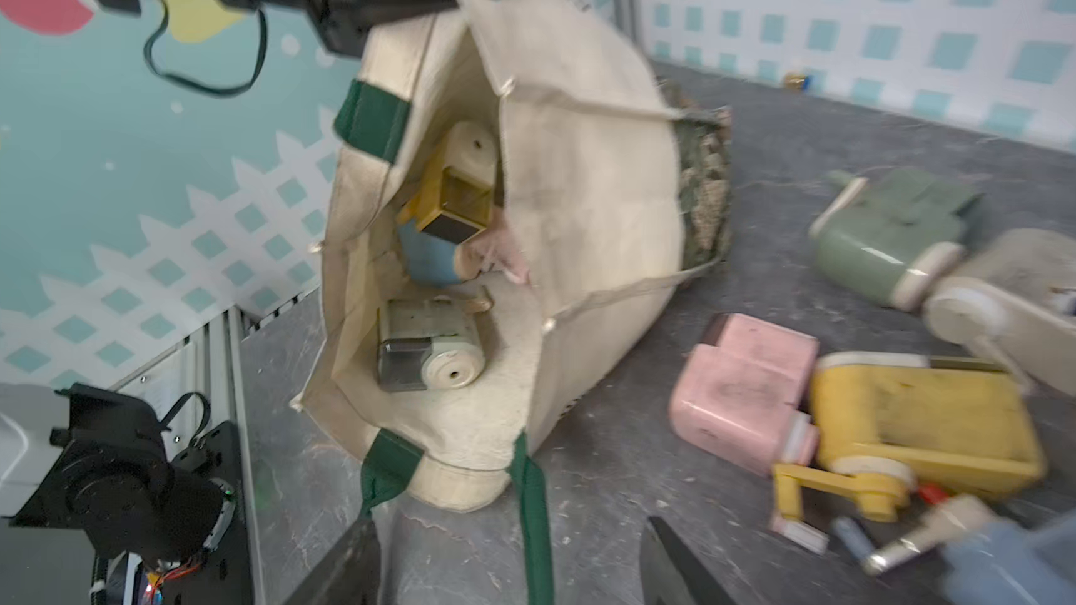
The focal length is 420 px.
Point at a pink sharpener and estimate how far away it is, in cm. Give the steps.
Position in the image: (740, 388)
Edges: (730, 461), (776, 325)
Size in pixels = √((776 - 730)² + (461 - 325)²) = 144 px
Actual size ≈ 8.8 cm
Distance from the camera = focal length × actual size / size in pixels = 420 × 8.8 / 144 = 25.7 cm
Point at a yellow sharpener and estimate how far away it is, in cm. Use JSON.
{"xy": [448, 208], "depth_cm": 35.8}
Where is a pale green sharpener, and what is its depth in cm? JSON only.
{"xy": [890, 231], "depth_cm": 29.1}
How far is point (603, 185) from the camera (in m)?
0.260
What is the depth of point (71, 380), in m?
0.548
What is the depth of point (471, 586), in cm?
28.9
